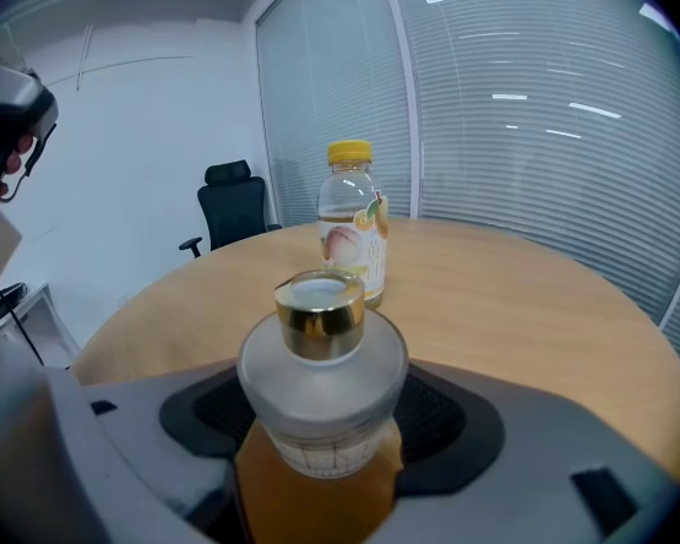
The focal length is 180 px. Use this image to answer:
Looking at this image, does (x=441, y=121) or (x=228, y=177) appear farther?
(x=228, y=177)

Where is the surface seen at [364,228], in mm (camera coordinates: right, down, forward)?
(22, -39, 162)

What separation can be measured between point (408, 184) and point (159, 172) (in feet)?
5.281

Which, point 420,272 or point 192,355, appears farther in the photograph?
point 420,272

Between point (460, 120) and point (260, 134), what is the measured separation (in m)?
1.312

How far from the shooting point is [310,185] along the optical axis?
1.048m

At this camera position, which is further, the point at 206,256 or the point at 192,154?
the point at 192,154

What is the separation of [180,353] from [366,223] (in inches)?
9.17

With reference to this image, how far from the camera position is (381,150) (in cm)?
70.0

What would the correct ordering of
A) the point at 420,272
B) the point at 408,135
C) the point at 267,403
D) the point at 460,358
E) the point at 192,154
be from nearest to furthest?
the point at 267,403 < the point at 460,358 < the point at 420,272 < the point at 408,135 < the point at 192,154

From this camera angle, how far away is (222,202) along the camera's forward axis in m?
1.169

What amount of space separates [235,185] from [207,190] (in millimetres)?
221

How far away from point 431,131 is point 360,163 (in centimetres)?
65.9

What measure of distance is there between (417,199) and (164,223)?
1.630 meters

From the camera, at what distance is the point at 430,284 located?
0.258 meters

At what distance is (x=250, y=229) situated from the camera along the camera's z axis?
1.290 m

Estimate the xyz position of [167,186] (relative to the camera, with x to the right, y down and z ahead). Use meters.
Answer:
(-1.244, -0.617, 0.936)

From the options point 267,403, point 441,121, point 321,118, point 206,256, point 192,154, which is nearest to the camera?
point 267,403

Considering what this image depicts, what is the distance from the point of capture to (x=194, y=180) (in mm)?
1057

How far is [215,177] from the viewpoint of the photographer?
1.106 metres

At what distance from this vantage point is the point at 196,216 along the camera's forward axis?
1148 mm

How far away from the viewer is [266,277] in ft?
0.992

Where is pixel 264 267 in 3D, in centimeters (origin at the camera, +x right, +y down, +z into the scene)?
(-14.8, -0.8, 34.2)
